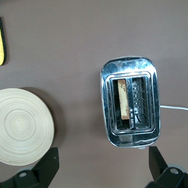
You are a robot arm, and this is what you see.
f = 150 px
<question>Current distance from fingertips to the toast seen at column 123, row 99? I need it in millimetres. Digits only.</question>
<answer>251</answer>
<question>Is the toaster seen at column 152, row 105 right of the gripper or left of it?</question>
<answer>right</answer>
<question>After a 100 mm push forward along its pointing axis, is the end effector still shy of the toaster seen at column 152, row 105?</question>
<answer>yes</answer>
